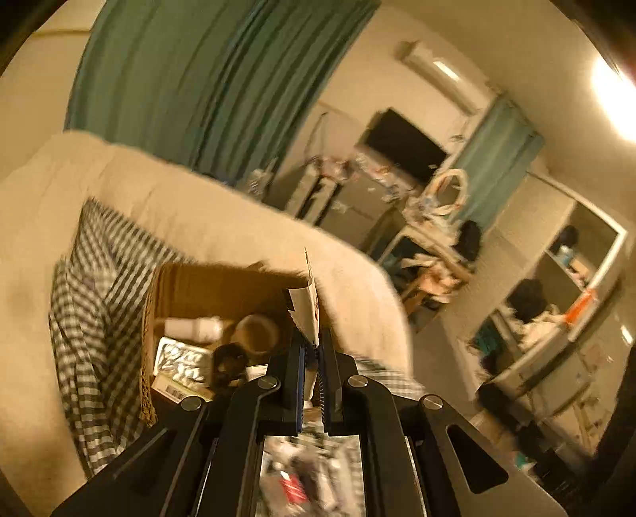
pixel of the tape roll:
(256, 330)
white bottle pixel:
(190, 327)
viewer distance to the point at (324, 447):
37 centimeters
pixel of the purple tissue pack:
no purple tissue pack in this image
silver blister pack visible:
Y
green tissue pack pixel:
not in view
